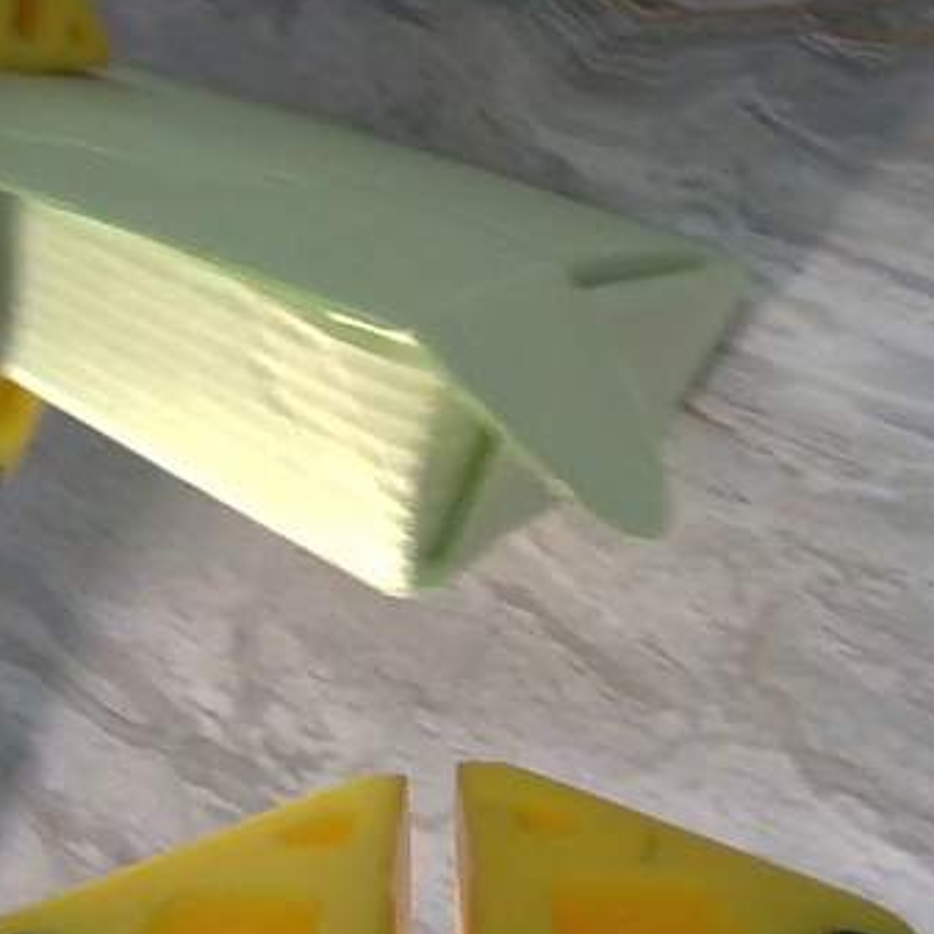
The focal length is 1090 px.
> Is the paper box at pixel 225,261 to the gripper's left or to its right?
Options: right | left
left
> According to the camera on the gripper, do we move up or down to point at the paper box at pixel 225,261?
Options: up | down
up
> Distance from the jaw tips to the paper box at pixel 225,261 along the approach axis?
Options: 3.8 centimetres | 18.1 centimetres | 6.4 centimetres | 10.7 centimetres
3.8 centimetres
